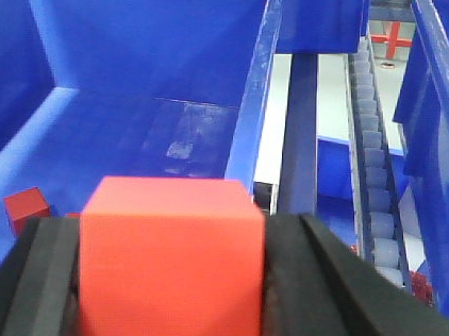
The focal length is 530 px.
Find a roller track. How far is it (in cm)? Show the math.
Position in the image: (381, 190)
Opposite edges: (351, 165), (389, 159)
Span in the image = √((389 - 351)² + (165 - 159)²) = 38 px
True span ≈ 4.2 cm
Distance = focal length · true span / span in the image = 530 · 4.2 / 38 = 58.6 cm
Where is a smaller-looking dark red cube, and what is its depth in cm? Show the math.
Position in the image: (26, 208)
Opposite edges: (8, 217), (46, 201)
Span in the image = √((46 - 8)² + (217 - 201)²) = 41 px
True span ≈ 3.8 cm
Distance = focal length · true span / span in the image = 530 · 3.8 / 41 = 49.1 cm
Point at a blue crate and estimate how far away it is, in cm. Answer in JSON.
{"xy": [146, 83], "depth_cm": 71.3}
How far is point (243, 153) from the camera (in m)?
0.363
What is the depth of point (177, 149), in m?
0.628
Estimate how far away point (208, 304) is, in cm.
9.4
